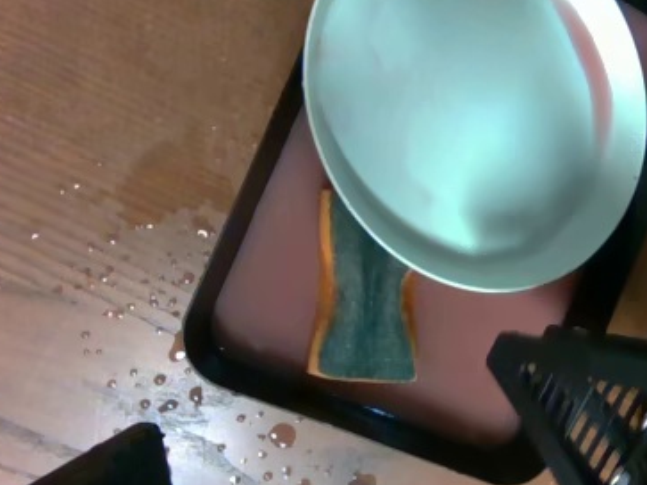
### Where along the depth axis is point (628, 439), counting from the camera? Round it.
17 centimetres

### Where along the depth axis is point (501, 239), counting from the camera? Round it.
29 centimetres

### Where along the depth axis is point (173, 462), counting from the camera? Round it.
30 centimetres

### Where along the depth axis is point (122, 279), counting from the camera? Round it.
30 centimetres

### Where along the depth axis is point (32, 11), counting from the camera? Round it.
29 centimetres

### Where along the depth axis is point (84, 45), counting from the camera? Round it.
29 centimetres

